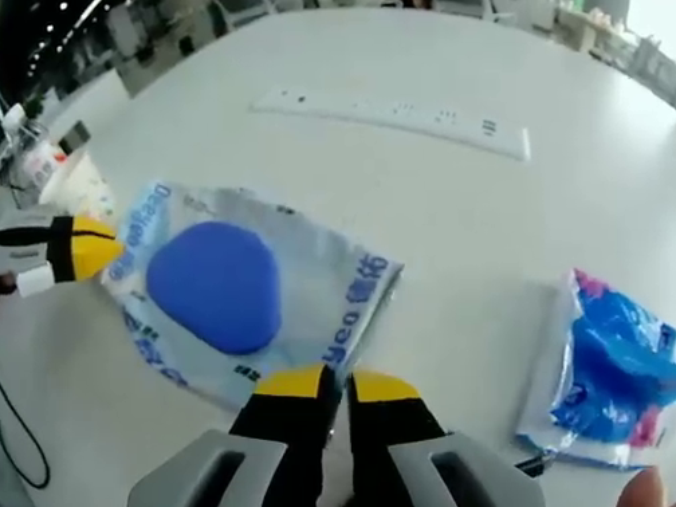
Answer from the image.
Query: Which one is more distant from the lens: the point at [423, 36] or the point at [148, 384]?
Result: the point at [423, 36]
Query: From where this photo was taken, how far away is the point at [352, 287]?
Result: around 14.7 centimetres
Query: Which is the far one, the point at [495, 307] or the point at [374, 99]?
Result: the point at [374, 99]
